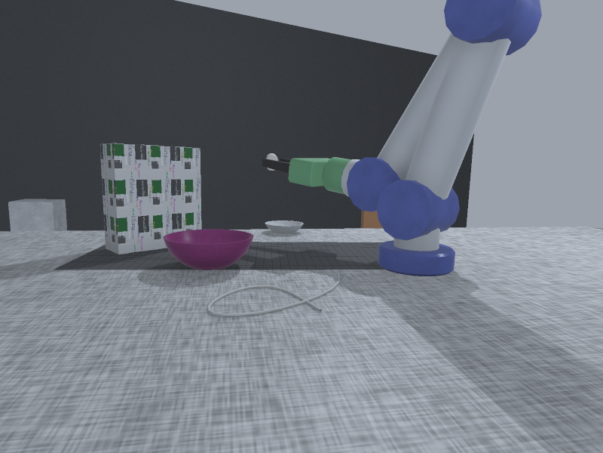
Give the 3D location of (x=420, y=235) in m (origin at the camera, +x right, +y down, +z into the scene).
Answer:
(0.181, 0.014, 0.603)

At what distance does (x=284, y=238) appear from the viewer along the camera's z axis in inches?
35.71

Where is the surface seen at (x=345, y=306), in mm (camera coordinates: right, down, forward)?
(52, 95, 468)

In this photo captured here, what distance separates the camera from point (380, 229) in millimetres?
1073

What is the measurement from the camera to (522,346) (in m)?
0.371

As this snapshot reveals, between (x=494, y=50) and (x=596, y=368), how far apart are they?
15.93 inches

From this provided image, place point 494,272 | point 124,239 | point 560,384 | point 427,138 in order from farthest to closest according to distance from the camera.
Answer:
point 124,239
point 494,272
point 427,138
point 560,384

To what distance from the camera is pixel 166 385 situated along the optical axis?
29.4 centimetres

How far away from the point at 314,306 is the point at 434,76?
38.2cm

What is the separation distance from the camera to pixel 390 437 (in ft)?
0.794

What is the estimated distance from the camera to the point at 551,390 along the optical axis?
29.8cm

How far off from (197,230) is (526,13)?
22.85 inches

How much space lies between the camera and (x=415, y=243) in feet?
2.045

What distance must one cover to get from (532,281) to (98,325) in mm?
585

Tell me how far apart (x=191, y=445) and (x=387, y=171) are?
0.517 metres

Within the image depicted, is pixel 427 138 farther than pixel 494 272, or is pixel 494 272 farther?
pixel 494 272

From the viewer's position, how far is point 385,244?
2.185 ft

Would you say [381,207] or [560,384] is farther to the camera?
[381,207]

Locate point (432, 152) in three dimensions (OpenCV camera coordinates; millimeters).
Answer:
(194, -110, 587)

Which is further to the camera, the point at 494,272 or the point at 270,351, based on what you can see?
the point at 494,272

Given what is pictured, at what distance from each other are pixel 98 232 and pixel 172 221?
0.891ft

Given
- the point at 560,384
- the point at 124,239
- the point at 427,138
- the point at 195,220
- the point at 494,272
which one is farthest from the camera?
the point at 195,220

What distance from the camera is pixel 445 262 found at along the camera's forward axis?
1.997ft
